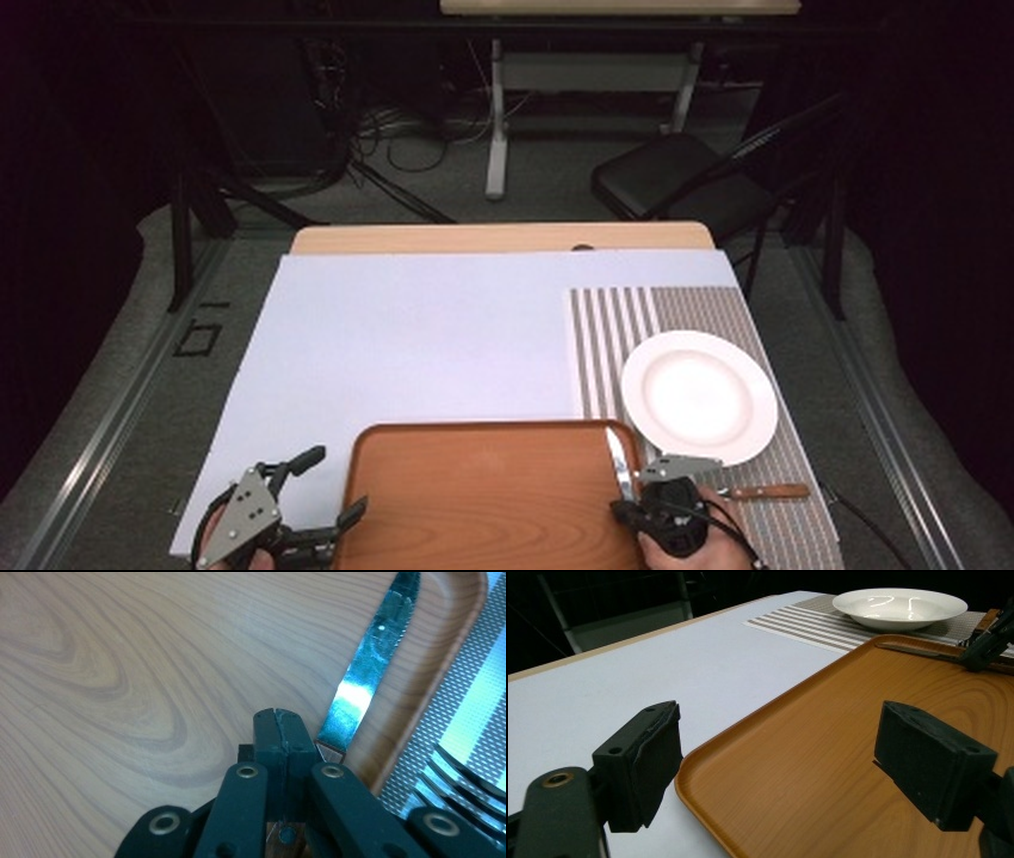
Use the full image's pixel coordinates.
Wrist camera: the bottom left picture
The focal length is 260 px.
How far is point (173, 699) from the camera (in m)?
0.129
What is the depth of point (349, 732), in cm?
9.6
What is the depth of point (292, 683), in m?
0.120
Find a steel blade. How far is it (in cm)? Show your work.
Pixel: (363, 672)
Edges: (356, 651), (386, 666)
Apparent size = sqrt((386 - 356)**2 + (666 - 651)**2) = 34 px
Physical size ~ 1.4 cm
Depth = focal length * physical size / apparent size = 260 * 1.4 / 34 = 10.7 cm
